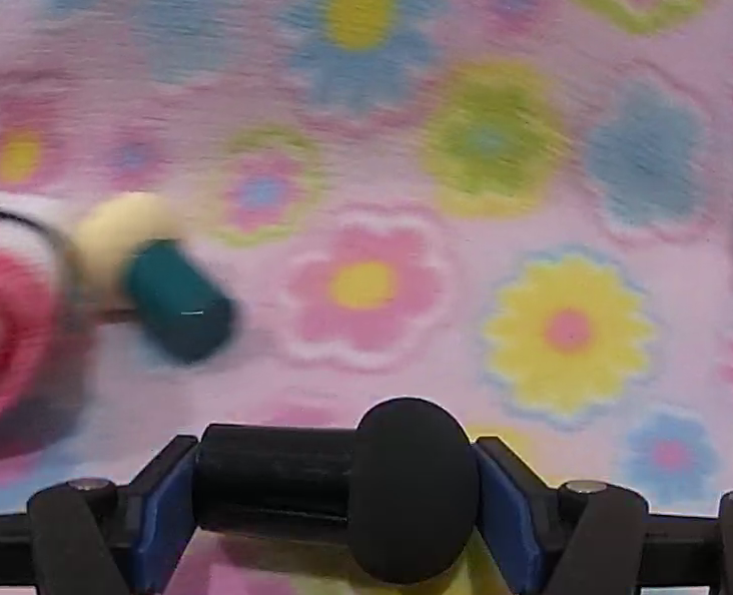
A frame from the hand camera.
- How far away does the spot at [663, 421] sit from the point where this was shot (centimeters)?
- 18.9 centimeters
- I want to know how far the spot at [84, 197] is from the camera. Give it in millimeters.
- 281 millimeters
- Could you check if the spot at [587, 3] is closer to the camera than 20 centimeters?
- No
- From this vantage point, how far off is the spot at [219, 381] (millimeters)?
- 210 millimeters
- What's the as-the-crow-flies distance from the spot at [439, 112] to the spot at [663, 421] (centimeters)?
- 13.3 centimeters
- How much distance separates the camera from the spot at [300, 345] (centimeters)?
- 22.1 centimeters
